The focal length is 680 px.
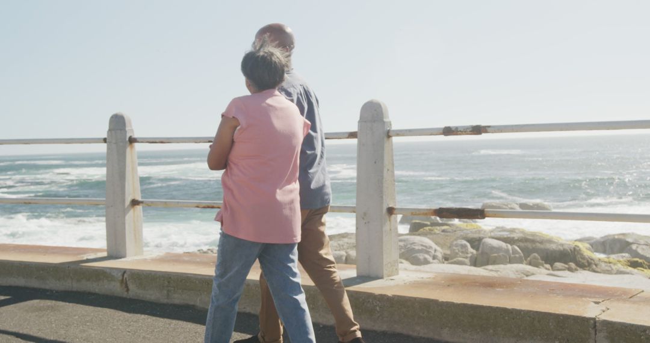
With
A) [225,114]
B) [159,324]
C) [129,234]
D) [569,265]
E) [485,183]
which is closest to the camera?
[225,114]

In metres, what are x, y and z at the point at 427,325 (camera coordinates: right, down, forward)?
(0.60, 0.89, 3.92)

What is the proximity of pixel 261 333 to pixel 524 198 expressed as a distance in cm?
3381

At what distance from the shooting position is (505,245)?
11.9m

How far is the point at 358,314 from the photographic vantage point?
4.16 metres

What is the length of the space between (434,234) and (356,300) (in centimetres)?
1099

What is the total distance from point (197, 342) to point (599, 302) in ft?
7.55

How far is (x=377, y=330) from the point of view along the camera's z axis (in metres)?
4.10

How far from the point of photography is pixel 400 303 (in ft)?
13.1

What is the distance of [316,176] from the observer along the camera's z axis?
337 cm

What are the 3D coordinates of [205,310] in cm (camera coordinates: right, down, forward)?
(-83, 96, 468)

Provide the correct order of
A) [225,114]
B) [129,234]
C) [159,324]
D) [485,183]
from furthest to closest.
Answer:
1. [485,183]
2. [129,234]
3. [159,324]
4. [225,114]

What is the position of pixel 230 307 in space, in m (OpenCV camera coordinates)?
(-0.44, 0.63, 3.10)

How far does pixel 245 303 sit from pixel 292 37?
1.98 metres

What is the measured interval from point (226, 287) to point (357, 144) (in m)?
1.62

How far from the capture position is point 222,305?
3.09 m

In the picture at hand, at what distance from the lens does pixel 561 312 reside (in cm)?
355

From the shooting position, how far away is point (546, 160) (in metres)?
65.8

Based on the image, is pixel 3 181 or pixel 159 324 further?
pixel 3 181

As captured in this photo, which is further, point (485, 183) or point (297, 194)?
point (485, 183)

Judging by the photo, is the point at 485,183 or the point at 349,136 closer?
the point at 349,136

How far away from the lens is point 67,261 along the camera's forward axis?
5430mm

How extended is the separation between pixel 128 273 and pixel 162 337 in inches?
44.5
